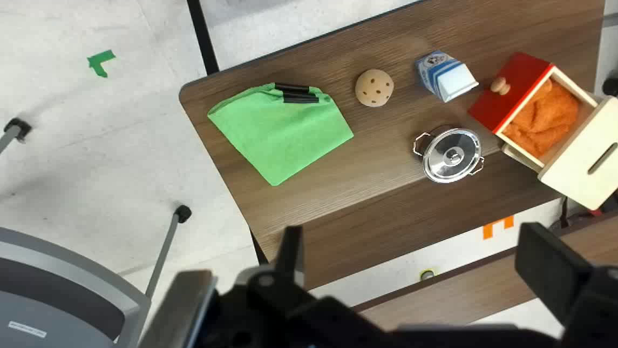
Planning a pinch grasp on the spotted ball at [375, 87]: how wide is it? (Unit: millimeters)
51mm
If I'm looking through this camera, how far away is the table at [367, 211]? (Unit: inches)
27in
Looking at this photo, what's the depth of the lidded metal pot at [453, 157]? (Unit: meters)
0.63m
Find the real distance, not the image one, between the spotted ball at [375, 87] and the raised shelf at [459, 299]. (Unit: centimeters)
52cm
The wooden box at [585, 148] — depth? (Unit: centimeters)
58cm
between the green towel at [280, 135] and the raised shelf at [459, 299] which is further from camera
The raised shelf
